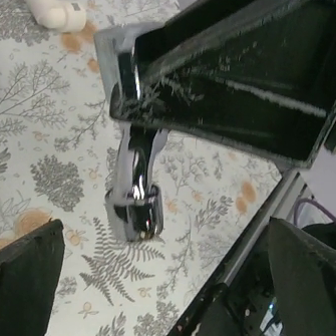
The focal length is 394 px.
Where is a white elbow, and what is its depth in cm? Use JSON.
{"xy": [54, 7], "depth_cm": 45.1}
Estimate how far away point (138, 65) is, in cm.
14.7
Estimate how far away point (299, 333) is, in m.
0.112
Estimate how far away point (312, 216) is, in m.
0.793
